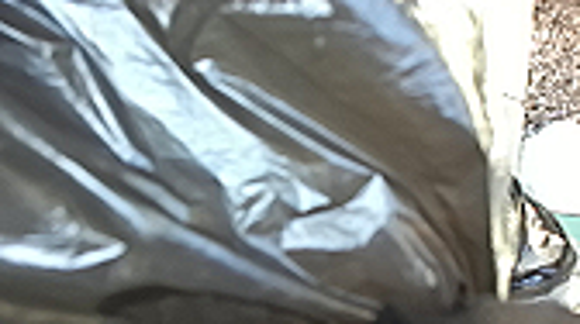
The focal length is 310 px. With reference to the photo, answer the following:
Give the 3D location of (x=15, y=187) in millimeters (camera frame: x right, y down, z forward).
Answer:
(-103, 10, 117)

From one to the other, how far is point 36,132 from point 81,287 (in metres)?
0.063

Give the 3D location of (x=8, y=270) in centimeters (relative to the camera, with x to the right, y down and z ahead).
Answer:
(-10.1, 3.9, 11.2)

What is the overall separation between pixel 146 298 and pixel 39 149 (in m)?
0.072

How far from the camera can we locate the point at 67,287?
0.117 meters

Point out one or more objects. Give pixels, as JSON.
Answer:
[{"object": "trash bag", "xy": [257, 149]}]

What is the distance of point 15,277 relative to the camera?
0.114 m

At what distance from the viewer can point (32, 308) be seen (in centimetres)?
11.3

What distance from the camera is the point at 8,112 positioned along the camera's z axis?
12.0 cm

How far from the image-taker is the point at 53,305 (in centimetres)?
11.5

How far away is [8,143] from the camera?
118 millimetres

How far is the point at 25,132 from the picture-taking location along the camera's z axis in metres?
0.122

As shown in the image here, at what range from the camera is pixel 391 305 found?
14.7cm
